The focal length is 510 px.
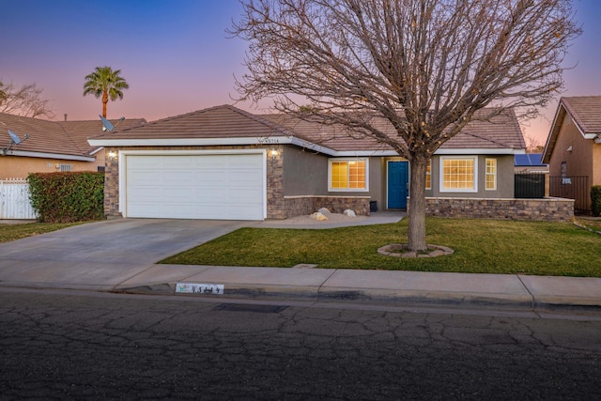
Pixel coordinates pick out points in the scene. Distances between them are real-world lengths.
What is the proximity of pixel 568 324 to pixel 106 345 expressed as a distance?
5.61 m

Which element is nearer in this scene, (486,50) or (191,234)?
(486,50)

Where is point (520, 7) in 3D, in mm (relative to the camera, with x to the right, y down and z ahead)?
(4155, -3633, 9578)

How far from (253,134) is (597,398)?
1414cm

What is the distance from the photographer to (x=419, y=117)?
399 inches

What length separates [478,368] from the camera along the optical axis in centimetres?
480

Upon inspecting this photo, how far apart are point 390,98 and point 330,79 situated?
50.3 inches

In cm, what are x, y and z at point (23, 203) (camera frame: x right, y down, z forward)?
(-1086, 11, 1994)

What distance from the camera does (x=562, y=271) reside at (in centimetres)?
920

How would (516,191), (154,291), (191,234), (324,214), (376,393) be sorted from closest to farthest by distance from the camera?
(376,393) < (154,291) < (191,234) < (324,214) < (516,191)

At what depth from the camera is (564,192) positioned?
1009 inches

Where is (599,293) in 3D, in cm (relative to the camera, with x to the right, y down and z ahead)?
(450, 140, 764)

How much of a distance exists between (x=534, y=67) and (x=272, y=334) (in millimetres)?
7417

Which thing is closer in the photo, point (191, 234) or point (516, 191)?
point (191, 234)

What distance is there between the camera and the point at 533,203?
18.1m

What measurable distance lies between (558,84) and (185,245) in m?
8.97

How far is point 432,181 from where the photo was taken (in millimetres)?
22109

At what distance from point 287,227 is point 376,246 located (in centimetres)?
401

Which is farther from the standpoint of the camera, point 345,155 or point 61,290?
point 345,155

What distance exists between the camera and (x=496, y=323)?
21.4ft

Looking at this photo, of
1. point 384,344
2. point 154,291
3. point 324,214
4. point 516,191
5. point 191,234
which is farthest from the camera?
point 516,191

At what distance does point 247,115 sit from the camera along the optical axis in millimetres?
18656

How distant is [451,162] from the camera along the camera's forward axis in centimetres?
2203
